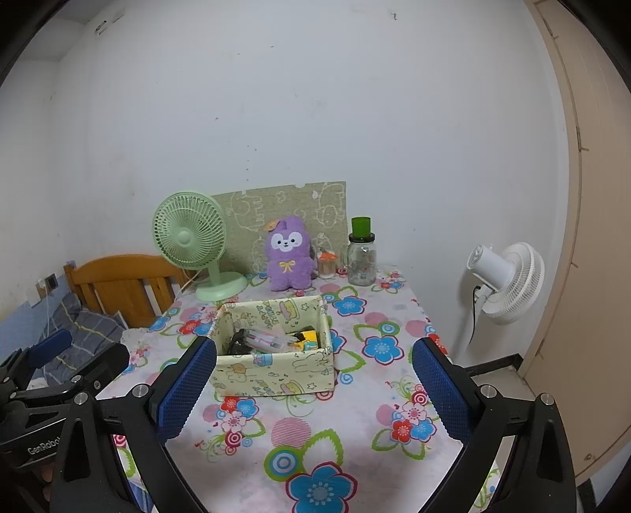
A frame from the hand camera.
Tell me if the spot at pixel (x=173, y=228) is nearer to the camera than 30 centimetres. Return a boolean.
false
Of the two, the spot at pixel (x=399, y=452) and the spot at pixel (x=297, y=288), which is closest to the camera?
spot at pixel (x=399, y=452)
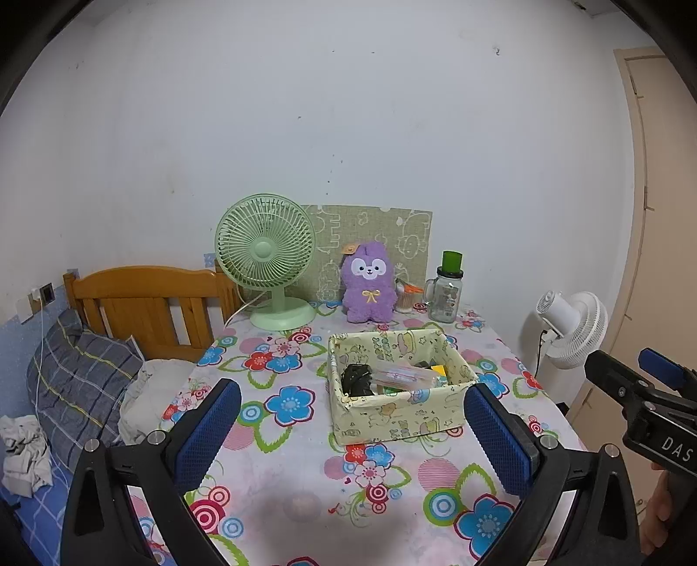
Tell me if the spot at pixel (x=411, y=305) is nearer to the camera than 50 centimetres. Return a boolean.
false
Of the two, the spot at pixel (x=474, y=284) and the spot at pixel (x=500, y=449), which is closest to the camera?
spot at pixel (x=500, y=449)
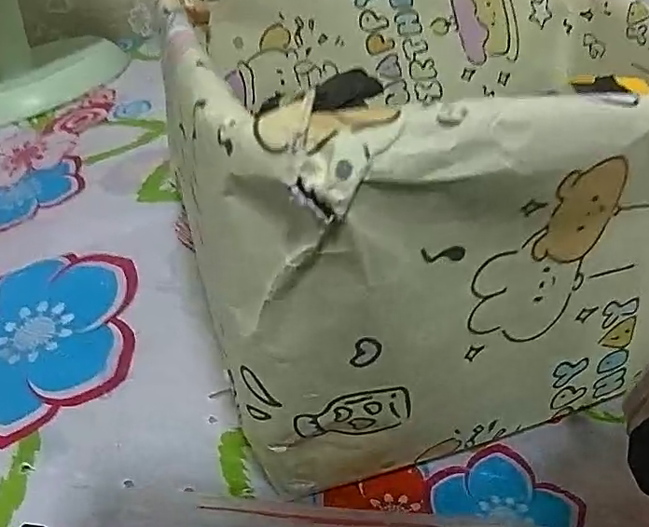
Tell me if the spot at pixel (x=619, y=173) is nearer to the camera than 5 centimetres. Return a boolean.
false
Of the two, the spot at pixel (x=617, y=518) and the spot at pixel (x=122, y=425), which is closest to the camera?
spot at pixel (x=617, y=518)
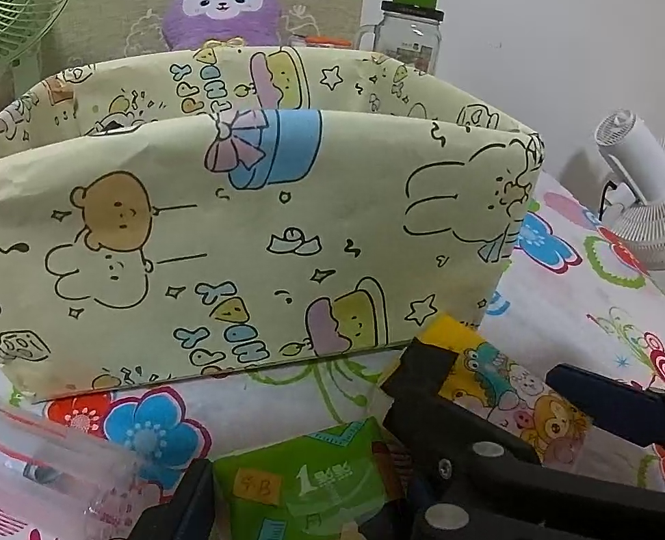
Tell me if the spot at pixel (x=518, y=292) is nearer to the camera than 31 centimetres. Return a boolean.
true
